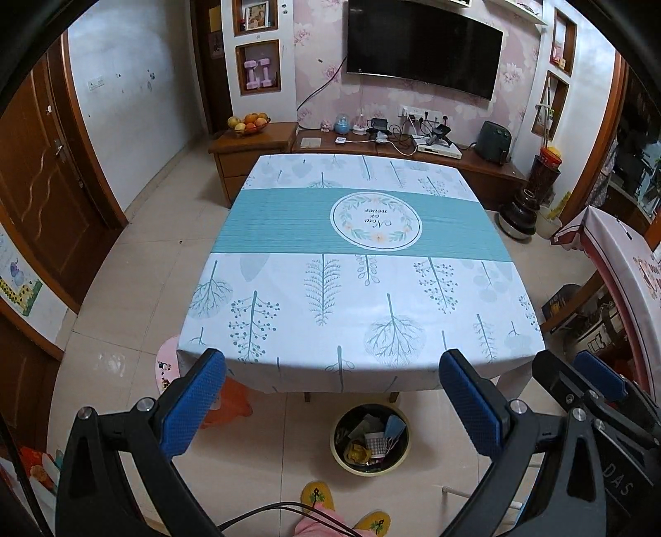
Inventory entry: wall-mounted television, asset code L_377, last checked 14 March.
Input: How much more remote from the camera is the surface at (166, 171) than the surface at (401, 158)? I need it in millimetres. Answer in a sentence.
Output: Behind the surface at (401, 158), at a greater camera distance, sits the surface at (166, 171), by 660 millimetres.
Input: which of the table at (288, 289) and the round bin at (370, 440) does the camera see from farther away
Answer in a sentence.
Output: Comparing the table at (288, 289) with the round bin at (370, 440), the object at greater depth is the round bin.
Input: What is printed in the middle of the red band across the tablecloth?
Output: The band is teal, not red, and it has a white circle with a floral wreath and writing in it.
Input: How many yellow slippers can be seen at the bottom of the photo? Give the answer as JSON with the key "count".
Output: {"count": 2}
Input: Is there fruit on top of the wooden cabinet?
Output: Yes, there is a pile of fruit on the wooden cabinet.
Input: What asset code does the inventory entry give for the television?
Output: The asset code given for the television is L_377.
